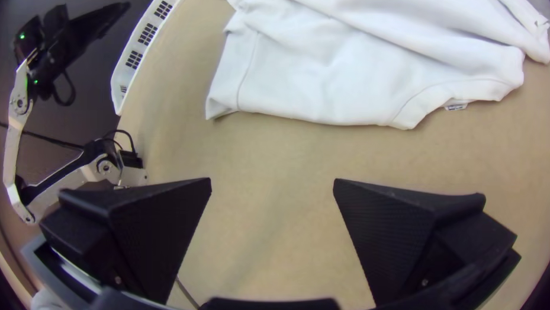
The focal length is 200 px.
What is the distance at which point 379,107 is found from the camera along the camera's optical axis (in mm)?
175

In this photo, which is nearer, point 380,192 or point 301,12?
point 380,192

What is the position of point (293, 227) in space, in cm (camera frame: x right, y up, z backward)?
(2.1, -8.2, -21.9)

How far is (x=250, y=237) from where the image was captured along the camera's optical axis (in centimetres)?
24.4

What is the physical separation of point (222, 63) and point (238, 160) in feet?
0.476

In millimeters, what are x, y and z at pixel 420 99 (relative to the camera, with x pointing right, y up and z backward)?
(149, 51, -163)

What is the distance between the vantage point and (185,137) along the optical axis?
323mm

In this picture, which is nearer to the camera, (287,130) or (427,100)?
(427,100)

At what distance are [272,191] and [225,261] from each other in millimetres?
133

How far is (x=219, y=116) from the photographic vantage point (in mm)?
282

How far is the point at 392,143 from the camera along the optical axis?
0.177 m

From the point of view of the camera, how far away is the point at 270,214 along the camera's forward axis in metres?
0.234

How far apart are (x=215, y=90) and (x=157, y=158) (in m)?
0.208

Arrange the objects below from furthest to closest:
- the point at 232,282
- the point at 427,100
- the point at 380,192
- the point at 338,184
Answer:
the point at 232,282, the point at 427,100, the point at 338,184, the point at 380,192

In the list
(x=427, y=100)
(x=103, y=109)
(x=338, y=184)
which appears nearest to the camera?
(x=338, y=184)

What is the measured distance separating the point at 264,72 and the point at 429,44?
8.21 inches

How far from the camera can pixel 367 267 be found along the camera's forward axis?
7.5cm

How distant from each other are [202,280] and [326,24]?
416mm

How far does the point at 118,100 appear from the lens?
1.851ft

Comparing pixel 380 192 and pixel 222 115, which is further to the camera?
pixel 222 115

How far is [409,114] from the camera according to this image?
167 mm

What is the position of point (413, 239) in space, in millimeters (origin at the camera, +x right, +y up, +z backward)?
(43, -28, -49)

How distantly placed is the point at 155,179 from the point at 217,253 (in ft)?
0.674
